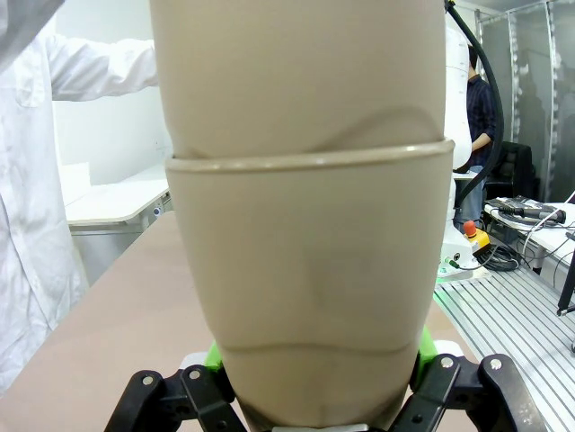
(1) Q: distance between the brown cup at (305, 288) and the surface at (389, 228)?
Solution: The brown cup at (305, 288) and the surface at (389, 228) sit about 2.1 centimetres from each other.
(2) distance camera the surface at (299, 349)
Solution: By my estimate, the surface at (299, 349) is 7.6 centimetres from the camera.
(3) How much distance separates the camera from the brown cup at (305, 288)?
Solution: In this image, the depth of the brown cup at (305, 288) is roughly 6.8 centimetres.
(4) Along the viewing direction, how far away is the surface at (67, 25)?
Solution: The surface at (67, 25) lies at roughly 155.7 centimetres from the camera.
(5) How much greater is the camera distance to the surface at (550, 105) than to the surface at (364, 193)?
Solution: Behind the surface at (364, 193), at a greater camera distance, sits the surface at (550, 105), by 234.6 centimetres.
